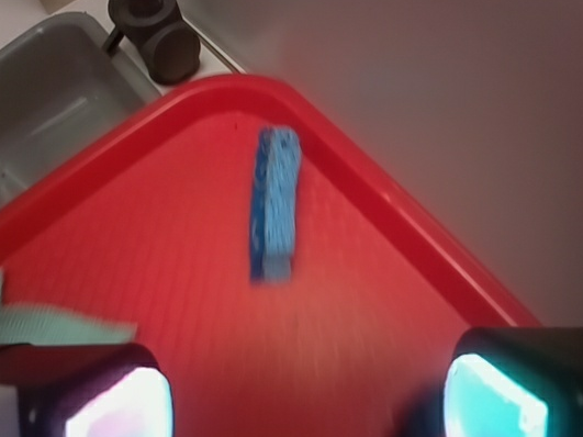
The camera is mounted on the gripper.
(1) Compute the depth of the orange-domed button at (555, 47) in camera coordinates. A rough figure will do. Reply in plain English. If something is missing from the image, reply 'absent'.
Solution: absent
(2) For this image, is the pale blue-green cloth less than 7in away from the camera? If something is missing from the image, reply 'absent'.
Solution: no
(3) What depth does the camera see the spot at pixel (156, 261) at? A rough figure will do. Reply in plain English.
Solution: Around 9in.
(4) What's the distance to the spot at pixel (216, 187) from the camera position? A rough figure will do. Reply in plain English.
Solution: Roughly 10in.
